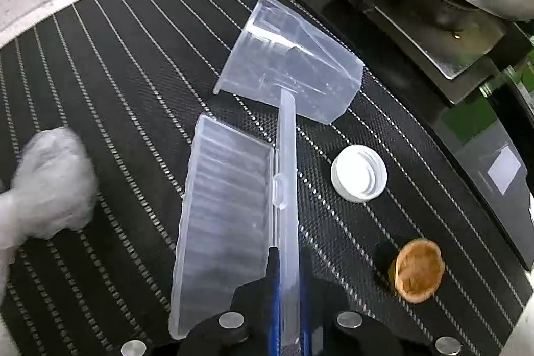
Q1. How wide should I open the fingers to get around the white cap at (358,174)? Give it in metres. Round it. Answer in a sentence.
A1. For the white cap at (358,174), the width is 0.03 m.

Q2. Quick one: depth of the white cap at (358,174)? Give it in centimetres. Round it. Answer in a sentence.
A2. The range from the camera to the white cap at (358,174) is 18 cm.

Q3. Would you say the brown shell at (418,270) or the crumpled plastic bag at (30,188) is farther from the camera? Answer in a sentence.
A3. Looking at the brown shell at (418,270) and the crumpled plastic bag at (30,188), the one further back is the brown shell.

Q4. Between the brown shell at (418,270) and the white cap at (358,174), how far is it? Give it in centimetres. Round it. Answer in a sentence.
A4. As the crow flies, the white cap at (358,174) to the brown shell at (418,270) is 7 cm.

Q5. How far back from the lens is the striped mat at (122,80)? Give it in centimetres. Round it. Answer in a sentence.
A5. The striped mat at (122,80) sits 18 cm from the camera.

